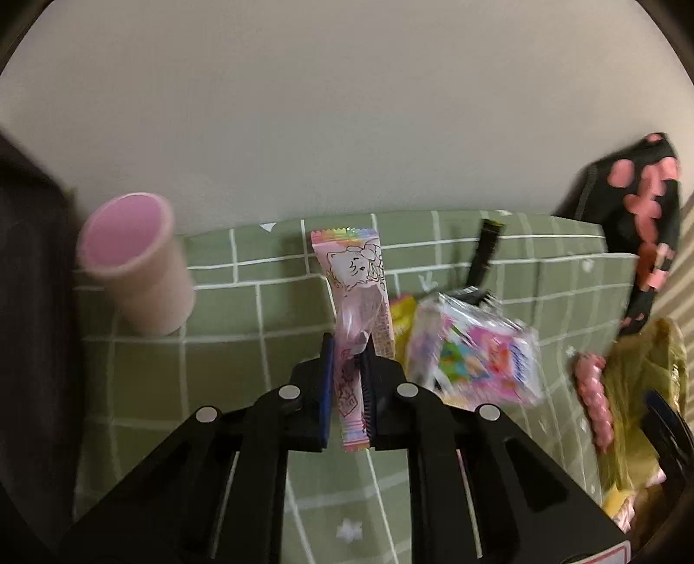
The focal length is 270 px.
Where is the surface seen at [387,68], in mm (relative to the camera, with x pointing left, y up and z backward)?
(-21, 102, -98)

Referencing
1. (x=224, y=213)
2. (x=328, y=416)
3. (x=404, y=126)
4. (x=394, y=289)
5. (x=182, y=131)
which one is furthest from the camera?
(x=394, y=289)

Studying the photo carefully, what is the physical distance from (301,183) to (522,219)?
190mm

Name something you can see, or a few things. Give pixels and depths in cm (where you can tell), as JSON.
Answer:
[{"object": "pink cup", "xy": [135, 269], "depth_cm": 8.6}, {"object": "green checked cloth", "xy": [217, 373], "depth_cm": 13.1}, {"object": "yellow wrapper", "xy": [401, 313], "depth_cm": 16.1}, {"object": "black strip", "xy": [486, 256], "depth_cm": 16.9}, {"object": "long pink candy wrapper", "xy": [358, 295]}, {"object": "colourful snack packet", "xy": [477, 352], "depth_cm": 14.7}]

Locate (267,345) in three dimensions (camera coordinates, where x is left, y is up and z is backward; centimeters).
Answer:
(4.4, -3.8, -14.8)

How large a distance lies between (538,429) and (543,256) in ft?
0.512

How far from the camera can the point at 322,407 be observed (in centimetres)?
7.4

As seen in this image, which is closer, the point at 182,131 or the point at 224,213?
the point at 182,131

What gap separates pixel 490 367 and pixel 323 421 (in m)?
0.123

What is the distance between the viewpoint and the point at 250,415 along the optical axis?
0.065 metres

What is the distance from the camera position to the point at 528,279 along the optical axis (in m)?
0.193

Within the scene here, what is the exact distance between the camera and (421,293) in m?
0.189

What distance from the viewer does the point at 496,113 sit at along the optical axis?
12.5cm

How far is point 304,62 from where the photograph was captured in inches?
3.48

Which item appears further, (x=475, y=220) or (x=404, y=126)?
(x=475, y=220)

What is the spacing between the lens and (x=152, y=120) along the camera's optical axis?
86 mm

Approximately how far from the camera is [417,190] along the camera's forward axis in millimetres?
176

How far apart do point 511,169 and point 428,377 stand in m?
0.172
